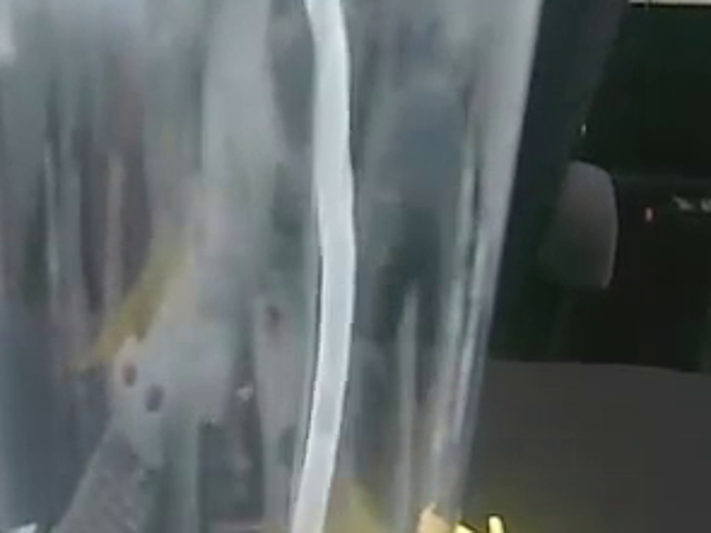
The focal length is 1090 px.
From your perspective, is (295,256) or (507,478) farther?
(507,478)

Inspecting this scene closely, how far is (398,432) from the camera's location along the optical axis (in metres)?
0.09

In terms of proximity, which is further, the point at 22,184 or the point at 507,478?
the point at 507,478

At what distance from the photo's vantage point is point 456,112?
0.261ft

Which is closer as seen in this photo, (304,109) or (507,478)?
(304,109)

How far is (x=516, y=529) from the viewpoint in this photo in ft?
1.20

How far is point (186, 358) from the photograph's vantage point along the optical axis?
3.18 inches

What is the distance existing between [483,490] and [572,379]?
9.0 centimetres

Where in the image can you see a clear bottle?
(239, 218)

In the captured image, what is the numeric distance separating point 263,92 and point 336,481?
0.103ft

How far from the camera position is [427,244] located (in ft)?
0.27

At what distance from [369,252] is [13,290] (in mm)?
28

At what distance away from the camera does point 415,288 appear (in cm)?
8.3

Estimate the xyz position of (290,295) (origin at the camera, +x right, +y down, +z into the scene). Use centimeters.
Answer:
(-0.5, 0.2, 8.0)

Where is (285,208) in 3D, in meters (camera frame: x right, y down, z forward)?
(-0.005, -0.004, 0.078)

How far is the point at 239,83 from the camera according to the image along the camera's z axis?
7.5 centimetres

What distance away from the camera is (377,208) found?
7.9 centimetres
